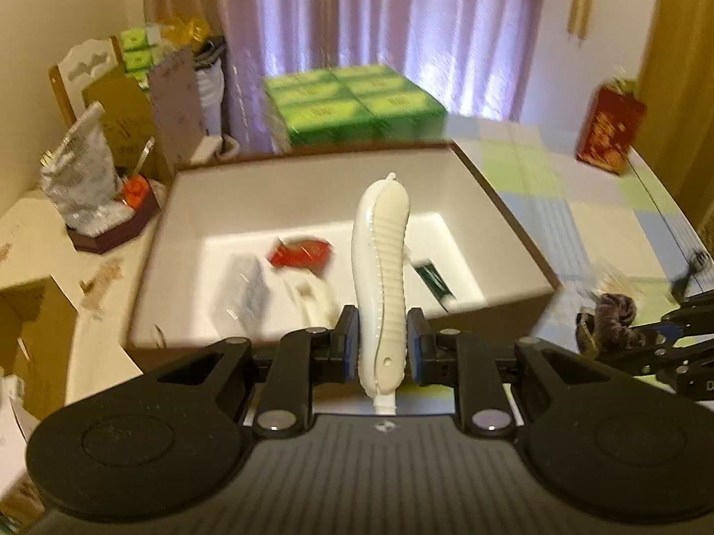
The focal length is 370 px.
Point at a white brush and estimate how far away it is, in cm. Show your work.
Pixel: (382, 256)
Endpoints: (356, 292), (404, 293)
Size in the image = sqrt((404 - 356)^2 + (293 - 292)^2) = 48 px
Physical size: about 1.9 cm
Depth = focal length * physical size / size in the image = 370 * 1.9 / 48 = 14.6 cm
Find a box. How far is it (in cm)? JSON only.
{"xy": [502, 217], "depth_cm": 35.6}
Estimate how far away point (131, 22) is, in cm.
133.9
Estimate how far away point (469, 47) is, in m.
1.452
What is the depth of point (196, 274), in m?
0.404
